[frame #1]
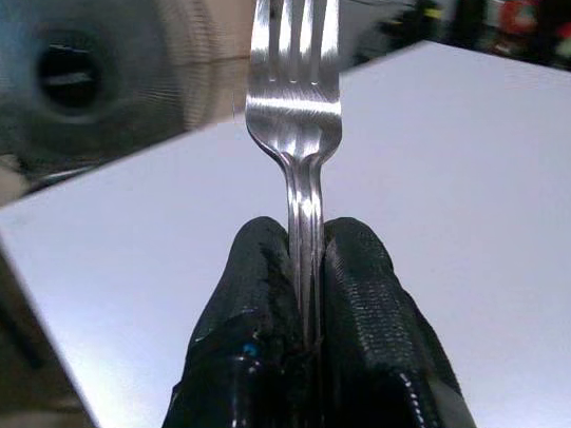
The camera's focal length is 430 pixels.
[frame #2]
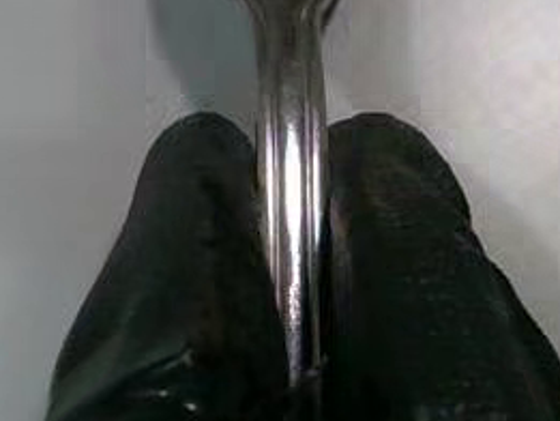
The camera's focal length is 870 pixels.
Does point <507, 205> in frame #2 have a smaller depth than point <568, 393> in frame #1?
yes
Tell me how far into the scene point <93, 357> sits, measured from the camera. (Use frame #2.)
roughly 66 mm
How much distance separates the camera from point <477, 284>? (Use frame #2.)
roughly 70 mm
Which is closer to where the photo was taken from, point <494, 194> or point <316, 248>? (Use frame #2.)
point <316, 248>
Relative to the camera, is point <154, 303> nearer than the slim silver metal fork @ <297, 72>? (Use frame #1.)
no
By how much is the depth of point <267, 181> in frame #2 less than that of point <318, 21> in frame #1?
32 mm
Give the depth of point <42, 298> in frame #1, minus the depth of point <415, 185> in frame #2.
215 mm
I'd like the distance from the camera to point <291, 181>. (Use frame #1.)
roughly 105 mm
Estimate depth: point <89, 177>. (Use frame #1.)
roughly 422 mm
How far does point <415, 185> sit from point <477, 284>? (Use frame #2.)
roughly 15 mm
